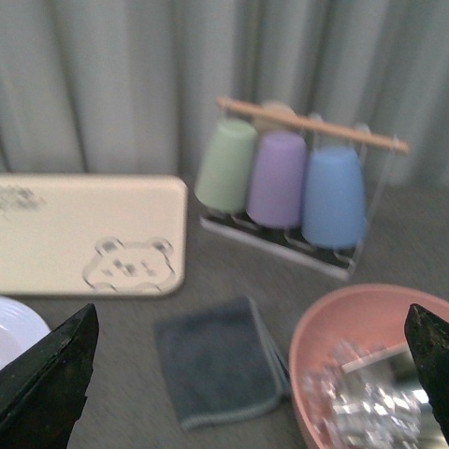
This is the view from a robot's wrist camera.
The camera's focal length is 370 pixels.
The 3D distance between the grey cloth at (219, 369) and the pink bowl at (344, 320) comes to 135 millimetres.
